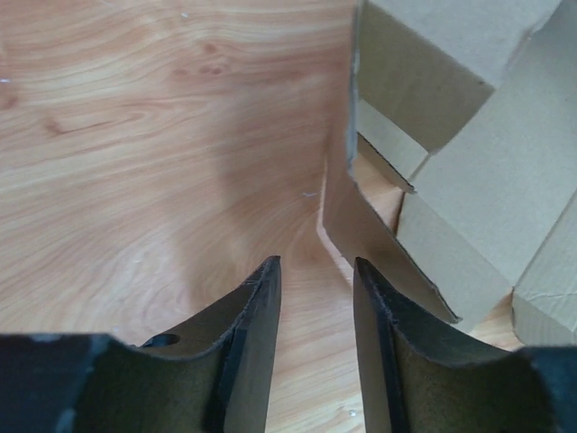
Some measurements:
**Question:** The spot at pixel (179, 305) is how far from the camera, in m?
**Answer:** 0.182 m.

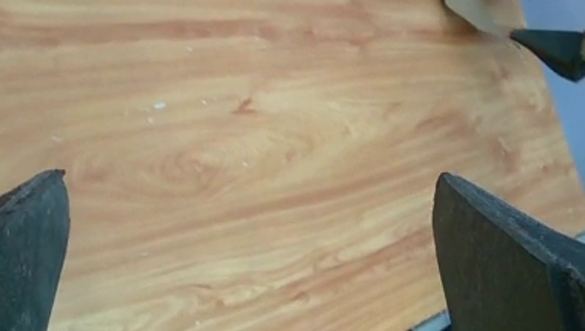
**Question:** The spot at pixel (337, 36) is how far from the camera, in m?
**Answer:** 0.592 m.

